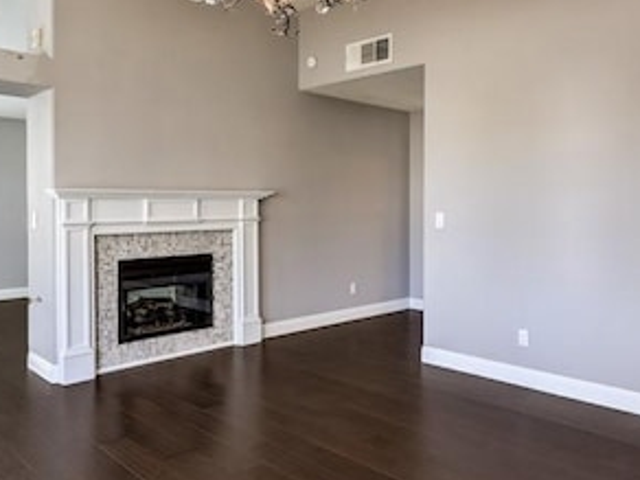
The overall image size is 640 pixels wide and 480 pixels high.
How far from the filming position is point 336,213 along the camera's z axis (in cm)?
641

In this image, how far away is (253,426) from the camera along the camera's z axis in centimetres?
363

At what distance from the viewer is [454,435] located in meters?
3.43

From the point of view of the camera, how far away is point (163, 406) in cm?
403

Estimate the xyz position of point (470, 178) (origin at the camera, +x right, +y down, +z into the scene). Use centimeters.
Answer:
(122, -50, 449)

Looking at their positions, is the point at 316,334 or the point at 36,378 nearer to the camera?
the point at 36,378

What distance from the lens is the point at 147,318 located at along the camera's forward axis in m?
5.23

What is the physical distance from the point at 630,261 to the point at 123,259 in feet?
12.8

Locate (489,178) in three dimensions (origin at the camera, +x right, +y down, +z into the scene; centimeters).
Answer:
(134, -49, 436)

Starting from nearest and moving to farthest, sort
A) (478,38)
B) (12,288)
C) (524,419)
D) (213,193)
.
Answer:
(524,419), (478,38), (213,193), (12,288)

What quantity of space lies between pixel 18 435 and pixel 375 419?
7.07ft

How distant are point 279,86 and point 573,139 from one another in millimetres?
3010

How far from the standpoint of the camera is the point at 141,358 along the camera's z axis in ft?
16.5

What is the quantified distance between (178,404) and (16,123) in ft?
20.9

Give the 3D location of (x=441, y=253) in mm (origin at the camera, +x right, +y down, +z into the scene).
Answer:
(1037, 97, 4744)

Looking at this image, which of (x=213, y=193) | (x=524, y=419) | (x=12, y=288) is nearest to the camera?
(x=524, y=419)

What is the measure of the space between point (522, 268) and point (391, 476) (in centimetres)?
200

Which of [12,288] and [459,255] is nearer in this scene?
[459,255]

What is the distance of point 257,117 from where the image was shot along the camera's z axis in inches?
222

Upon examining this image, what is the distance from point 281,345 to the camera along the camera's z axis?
18.4 ft

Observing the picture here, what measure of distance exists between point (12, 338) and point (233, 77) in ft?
11.6

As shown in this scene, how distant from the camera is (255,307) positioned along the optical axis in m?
5.71

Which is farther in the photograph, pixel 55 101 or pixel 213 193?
pixel 213 193
